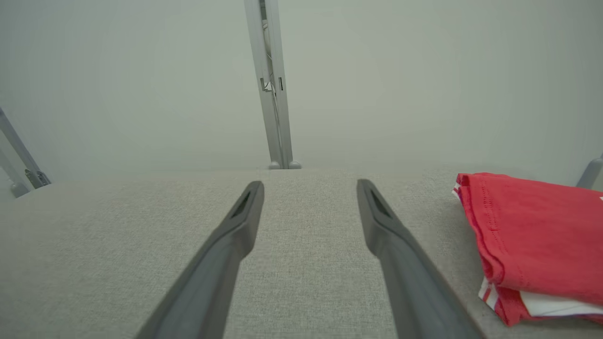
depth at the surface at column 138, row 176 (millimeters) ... 492
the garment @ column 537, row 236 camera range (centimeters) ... 20.6
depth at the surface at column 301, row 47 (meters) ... 0.613
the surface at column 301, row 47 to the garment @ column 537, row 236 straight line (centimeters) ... 59.9
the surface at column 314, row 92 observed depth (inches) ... 26.1
